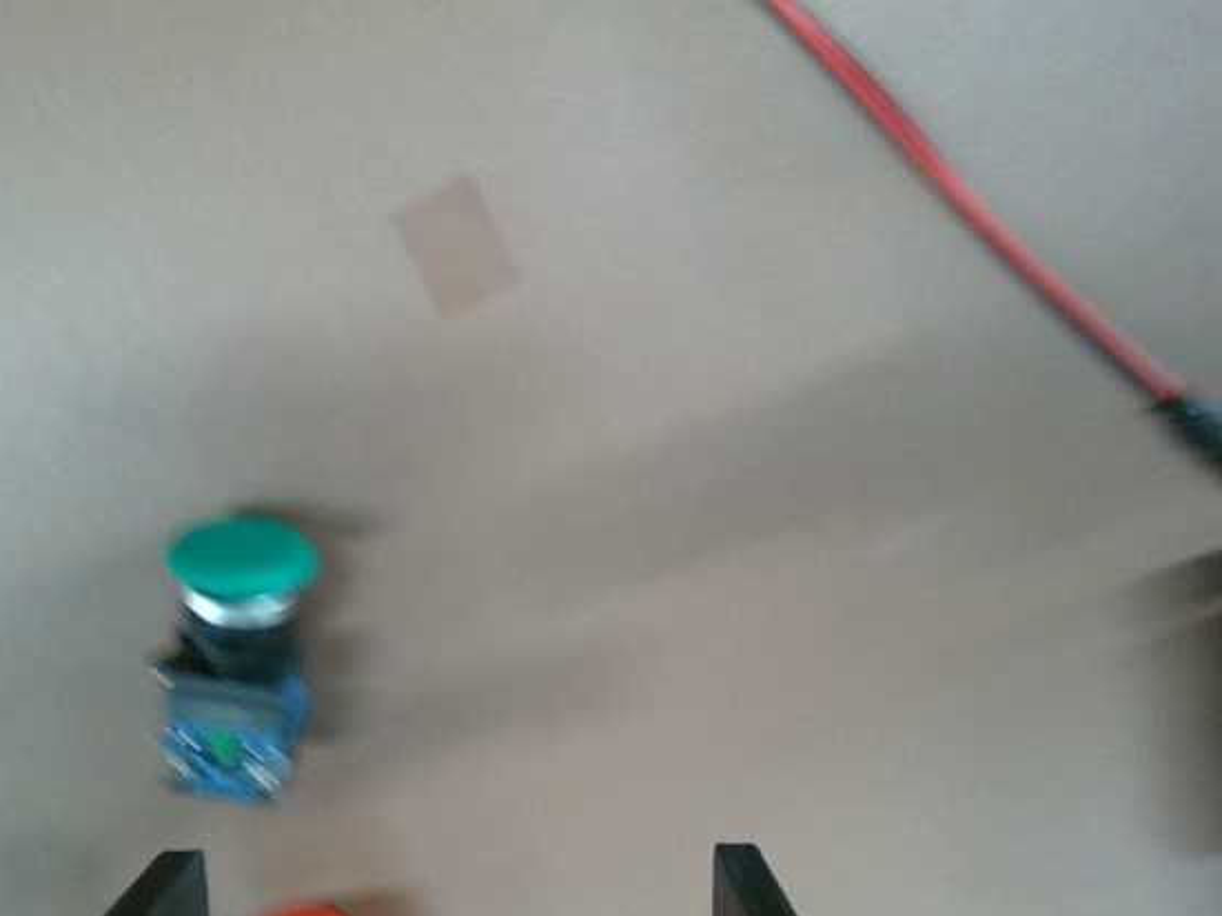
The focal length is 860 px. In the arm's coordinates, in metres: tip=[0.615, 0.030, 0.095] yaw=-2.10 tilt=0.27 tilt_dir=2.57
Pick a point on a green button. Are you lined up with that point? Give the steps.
Green button: pixel (236, 644)
Spot straight below the gripper: (488, 625)
Error right in the image ≈ -0.067 m
Error up in the image ≈ 0.009 m (measured parallel to the ground, though from here the point appears below the landing spot)
Image right, in the arm's axes = (cos(yaw), sin(yaw)) = (cos(-2.10), sin(-2.10)) = (-0.505, -0.863)
Image up, in the arm's axes = (-sin(yaw), cos(yaw)) = (0.863, -0.505)
Move = error right * image right + error up * image up = -0.067 * (-0.505, -0.863) + 0.009 * (0.863, -0.505) = (0.042, 0.053) m
New position = tip + move = (0.615, 0.030) + (0.042, 0.053) = (0.657, 0.083) m
Distance to move = sqrt(0.042^2 + 0.053^2) = 0.068 m
Lined up (within 0.02 m)? 0.068 >= 0.02, so no
